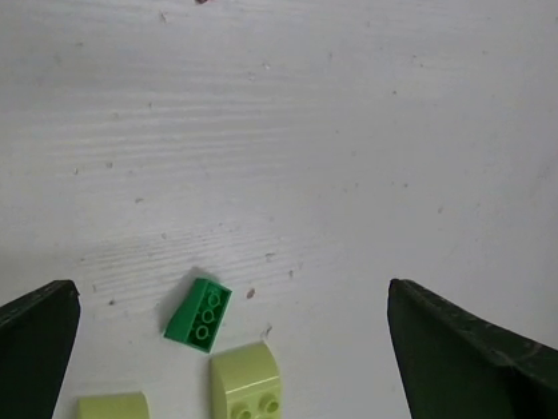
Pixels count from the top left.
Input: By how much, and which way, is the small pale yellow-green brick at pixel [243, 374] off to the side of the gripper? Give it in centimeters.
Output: Close to 0.3 cm right.
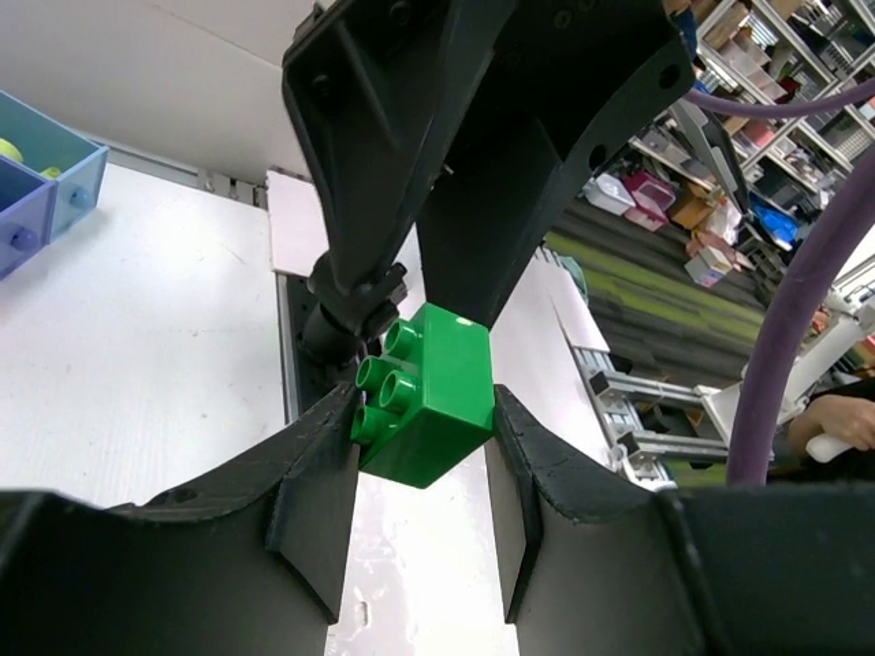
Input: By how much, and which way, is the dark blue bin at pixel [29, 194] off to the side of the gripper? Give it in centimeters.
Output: Close to 32.0 cm left.
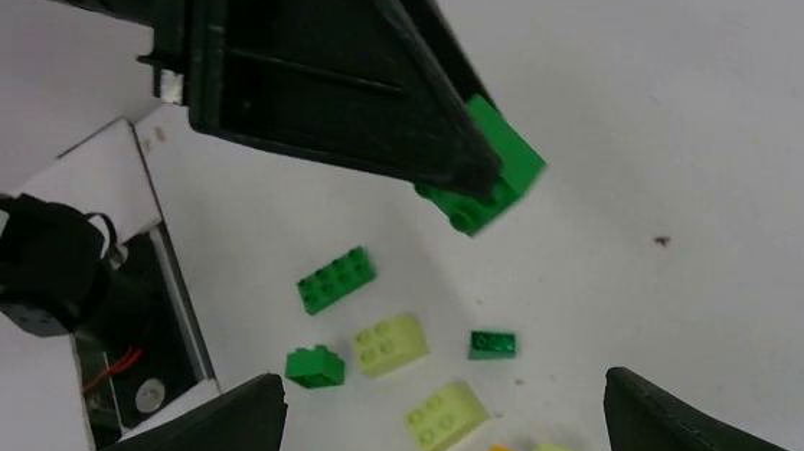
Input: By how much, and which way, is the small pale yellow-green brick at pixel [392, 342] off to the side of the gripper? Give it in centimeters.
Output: Close to 4.5 cm left.
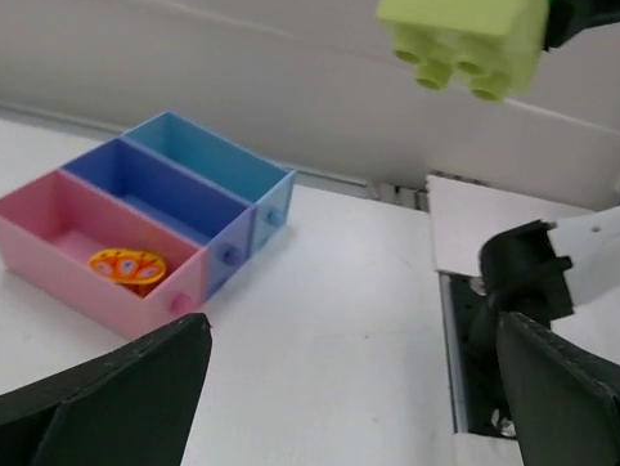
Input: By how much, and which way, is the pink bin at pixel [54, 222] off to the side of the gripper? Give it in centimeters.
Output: Close to 29.3 cm left.
